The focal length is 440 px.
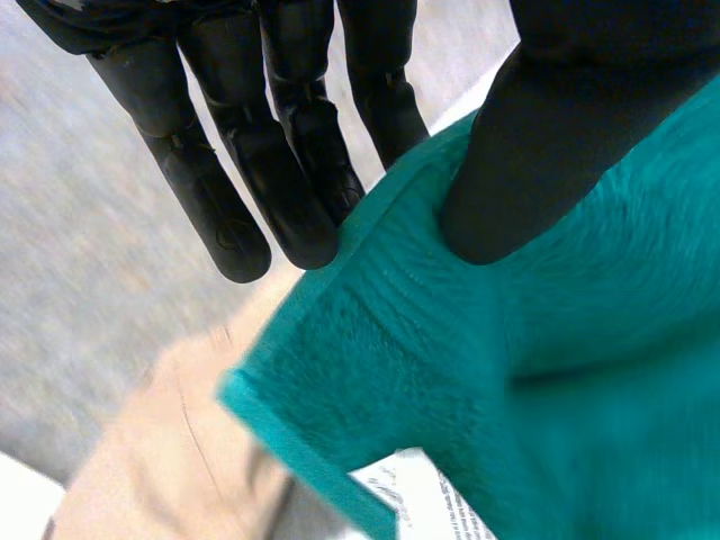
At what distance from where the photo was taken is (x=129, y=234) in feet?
1.90

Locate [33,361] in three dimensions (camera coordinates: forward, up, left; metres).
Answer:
(0.551, -0.111, 0.413)

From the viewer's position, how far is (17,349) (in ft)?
1.78

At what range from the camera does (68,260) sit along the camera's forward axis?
0.55 meters

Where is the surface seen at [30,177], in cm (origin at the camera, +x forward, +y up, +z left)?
(51.9, 11.5, 39.2)

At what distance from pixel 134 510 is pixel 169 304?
1.257 feet

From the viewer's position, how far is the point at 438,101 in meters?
0.76

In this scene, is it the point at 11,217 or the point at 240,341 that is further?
the point at 11,217

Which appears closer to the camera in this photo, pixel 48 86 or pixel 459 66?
pixel 48 86

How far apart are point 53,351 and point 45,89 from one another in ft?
1.05

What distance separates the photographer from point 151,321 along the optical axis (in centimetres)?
60.7

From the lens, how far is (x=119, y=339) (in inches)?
23.33

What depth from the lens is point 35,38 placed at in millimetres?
500

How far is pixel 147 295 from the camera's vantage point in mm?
600

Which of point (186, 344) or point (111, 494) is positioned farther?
point (186, 344)

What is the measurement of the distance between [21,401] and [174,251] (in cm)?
26.3

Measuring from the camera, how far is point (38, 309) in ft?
1.79

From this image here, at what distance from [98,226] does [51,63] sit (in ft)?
0.63

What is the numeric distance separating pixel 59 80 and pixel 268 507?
538mm

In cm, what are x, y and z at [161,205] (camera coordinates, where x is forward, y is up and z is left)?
(58.9, 9.2, 26.7)

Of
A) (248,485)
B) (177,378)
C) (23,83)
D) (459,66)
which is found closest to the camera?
(248,485)

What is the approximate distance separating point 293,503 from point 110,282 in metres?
0.43

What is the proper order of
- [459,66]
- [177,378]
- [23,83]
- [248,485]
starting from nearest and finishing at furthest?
[248,485], [177,378], [23,83], [459,66]
